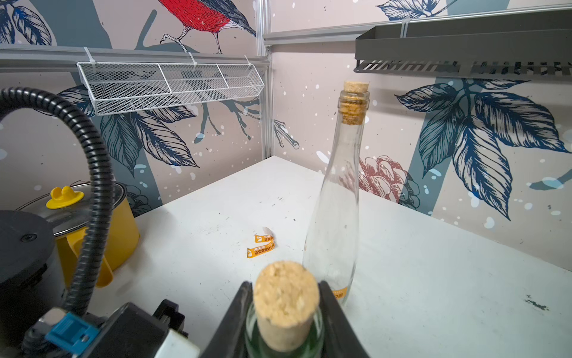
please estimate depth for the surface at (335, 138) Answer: about 21.3 centimeters
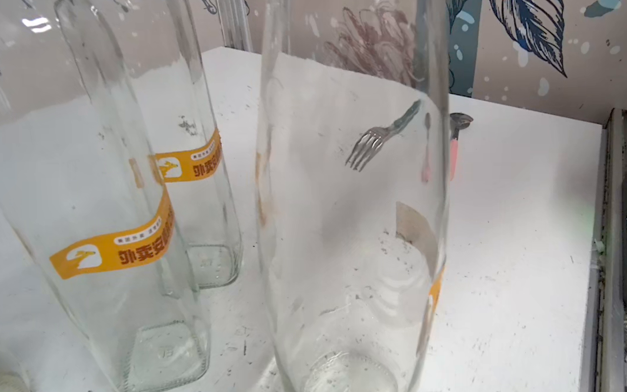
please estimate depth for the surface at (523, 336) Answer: about 25.8 centimeters
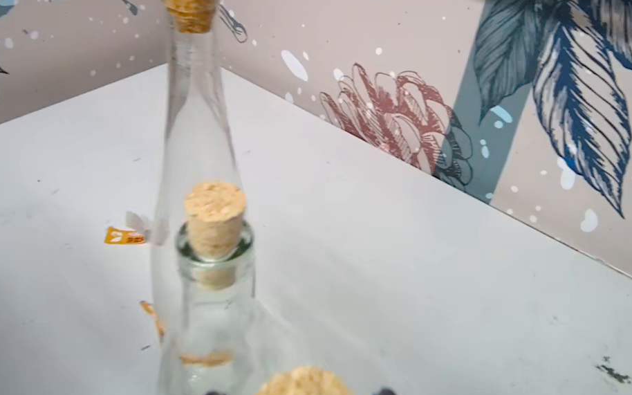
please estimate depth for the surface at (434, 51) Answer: about 62.3 centimeters
